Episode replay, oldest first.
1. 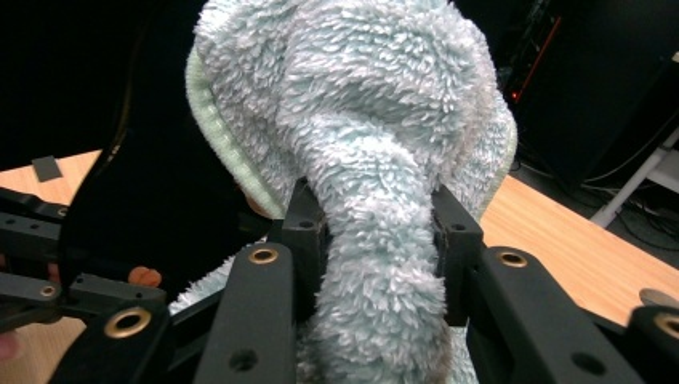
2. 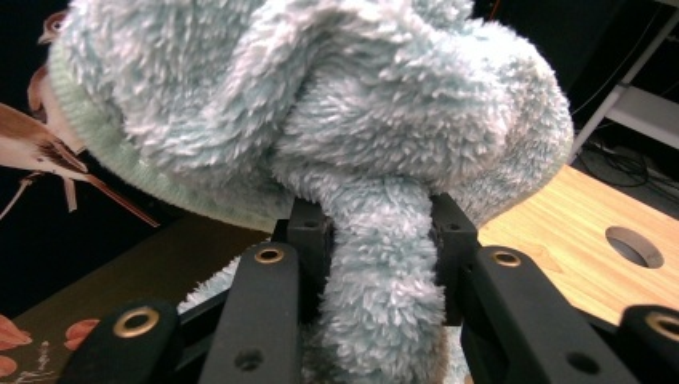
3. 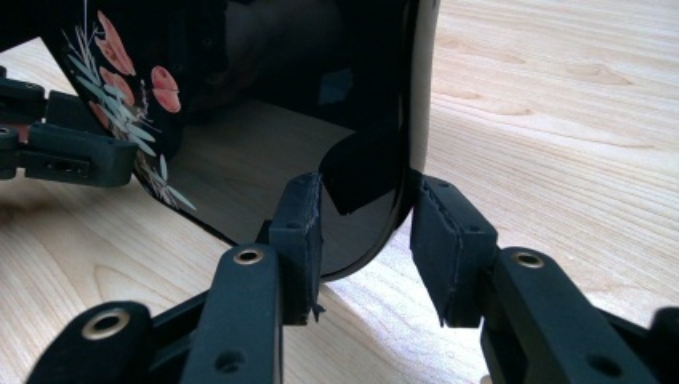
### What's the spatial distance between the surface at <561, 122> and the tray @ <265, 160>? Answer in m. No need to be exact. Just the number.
0.2

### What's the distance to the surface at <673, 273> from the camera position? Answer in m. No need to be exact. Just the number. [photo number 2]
0.3

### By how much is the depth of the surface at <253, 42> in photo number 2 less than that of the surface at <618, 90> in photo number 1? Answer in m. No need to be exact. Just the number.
1.2

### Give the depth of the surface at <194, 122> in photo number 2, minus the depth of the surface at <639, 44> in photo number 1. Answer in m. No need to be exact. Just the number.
-1.2

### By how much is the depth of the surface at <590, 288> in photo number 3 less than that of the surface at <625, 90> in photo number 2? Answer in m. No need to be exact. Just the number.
1.2

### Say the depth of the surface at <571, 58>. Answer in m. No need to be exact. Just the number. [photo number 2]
1.3

